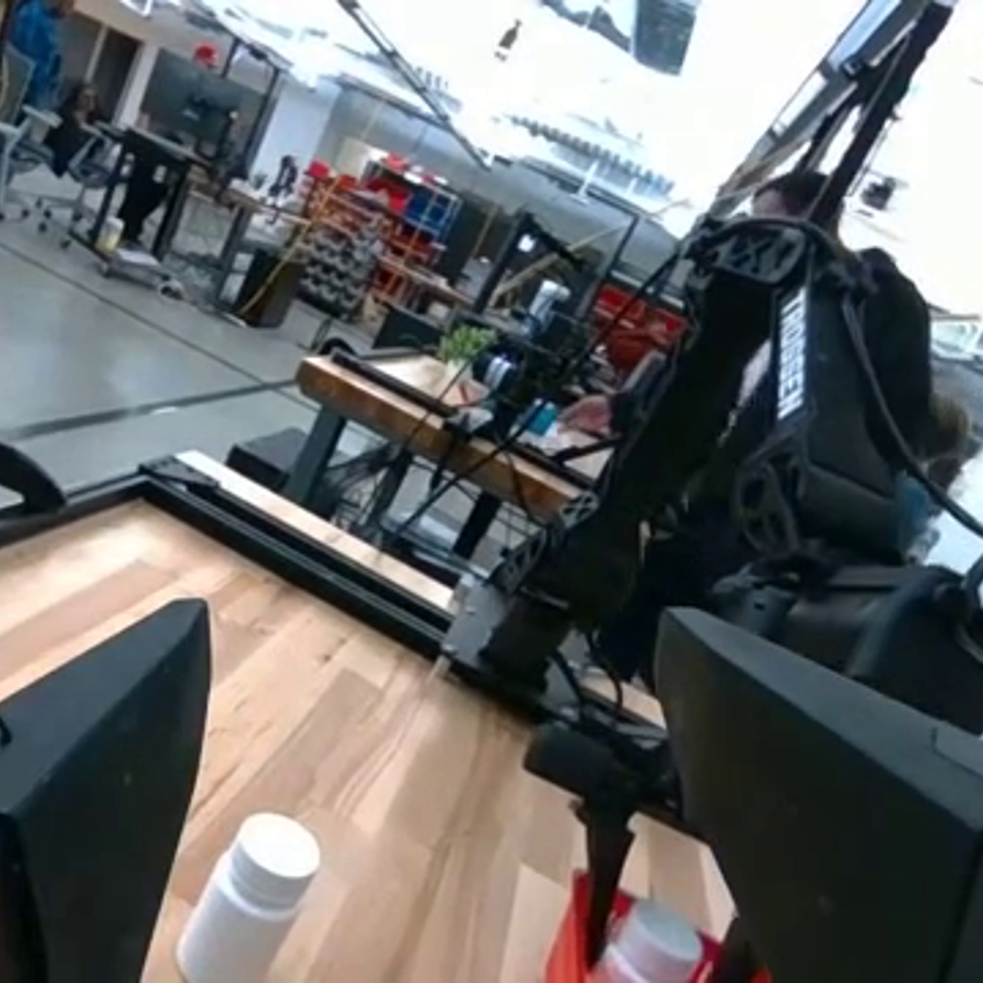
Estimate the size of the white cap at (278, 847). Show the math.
True size ≈ 3.5 cm
Edge pixels: (253, 898), (292, 820)
Apparent size = √((292 − 253)² + (898 − 820)²) = 87 px
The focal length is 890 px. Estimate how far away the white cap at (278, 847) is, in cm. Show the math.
Depth = focal length × true size ÷ apparent size = 890 × 3.5 ÷ 87 = 35.8 cm
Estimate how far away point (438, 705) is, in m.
0.69
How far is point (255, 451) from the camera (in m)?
2.32
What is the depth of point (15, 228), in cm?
534.8
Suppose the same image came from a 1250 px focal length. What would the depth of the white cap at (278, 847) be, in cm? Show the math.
Depth = focal length × true size ÷ apparent size = 1250 × 3.5 ÷ 87 = 50.3 cm
